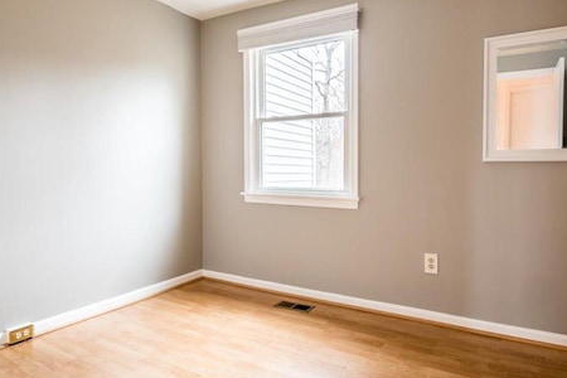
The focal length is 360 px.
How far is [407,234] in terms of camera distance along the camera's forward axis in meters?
2.55

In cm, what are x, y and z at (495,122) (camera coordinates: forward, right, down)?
(216, 134, -42)

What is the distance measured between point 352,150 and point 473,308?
1.38 m

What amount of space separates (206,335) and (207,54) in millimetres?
2510

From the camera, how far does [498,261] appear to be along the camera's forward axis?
2.22 meters

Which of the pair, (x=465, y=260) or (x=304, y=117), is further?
(x=304, y=117)

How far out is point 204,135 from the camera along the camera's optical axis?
11.9 ft

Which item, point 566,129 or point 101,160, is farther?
point 101,160

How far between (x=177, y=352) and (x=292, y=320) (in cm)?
79

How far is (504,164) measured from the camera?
2163 mm

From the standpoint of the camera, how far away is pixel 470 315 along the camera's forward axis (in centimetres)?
234

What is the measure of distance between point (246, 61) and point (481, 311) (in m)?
2.74

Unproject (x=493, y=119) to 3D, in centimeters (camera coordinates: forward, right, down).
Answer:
(216, 133, -44)

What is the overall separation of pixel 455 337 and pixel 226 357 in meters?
1.42

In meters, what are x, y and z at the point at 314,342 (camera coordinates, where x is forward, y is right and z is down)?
(2.28, 0.20, 0.95)

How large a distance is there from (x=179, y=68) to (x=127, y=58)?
0.51 metres

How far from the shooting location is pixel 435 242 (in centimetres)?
244

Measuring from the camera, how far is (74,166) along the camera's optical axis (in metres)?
2.71

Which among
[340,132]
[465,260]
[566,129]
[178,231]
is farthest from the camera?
[178,231]

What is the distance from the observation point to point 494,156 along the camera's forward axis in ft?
7.12

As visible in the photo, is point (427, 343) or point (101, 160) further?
point (101, 160)

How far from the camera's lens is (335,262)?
2903mm

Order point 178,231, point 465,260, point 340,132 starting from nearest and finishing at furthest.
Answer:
point 465,260
point 340,132
point 178,231
